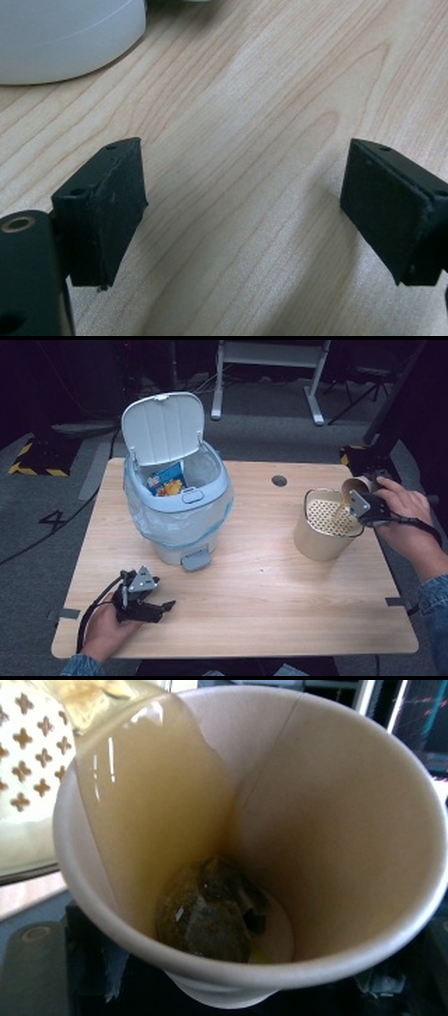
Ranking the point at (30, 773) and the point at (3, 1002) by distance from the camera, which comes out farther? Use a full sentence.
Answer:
Of the point at (30, 773) and the point at (3, 1002), the more distant from the viewpoint is the point at (30, 773).
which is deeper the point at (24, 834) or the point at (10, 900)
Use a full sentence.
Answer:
In terms of distance to the camera, between the point at (24, 834) and the point at (10, 900) the larger belongs to the point at (10, 900).
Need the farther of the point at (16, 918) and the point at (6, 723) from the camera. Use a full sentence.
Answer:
Of the point at (16, 918) and the point at (6, 723), the one sitting further away is the point at (16, 918).
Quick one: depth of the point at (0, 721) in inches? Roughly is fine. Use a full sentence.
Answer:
The camera is separated from the point at (0, 721) by 4 inches.
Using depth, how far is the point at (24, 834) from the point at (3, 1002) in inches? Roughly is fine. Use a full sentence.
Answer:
The straight-line distance between the point at (24, 834) and the point at (3, 1002) is 4 inches.
